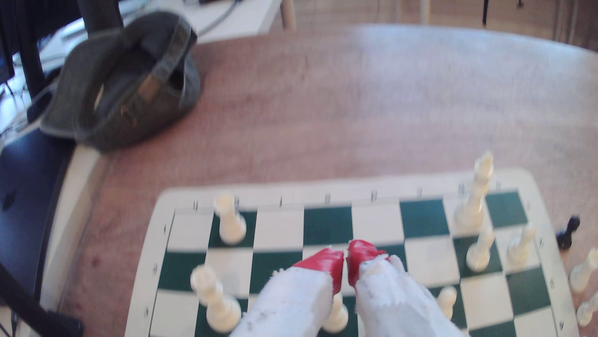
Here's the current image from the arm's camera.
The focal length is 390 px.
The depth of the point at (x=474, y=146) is 31.5 centimetres.
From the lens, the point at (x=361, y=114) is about 35.1 centimetres away.
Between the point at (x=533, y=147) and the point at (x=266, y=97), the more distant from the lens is the point at (x=266, y=97).
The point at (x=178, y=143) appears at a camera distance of 34.6 centimetres.
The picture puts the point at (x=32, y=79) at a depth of 43.4 centimetres.
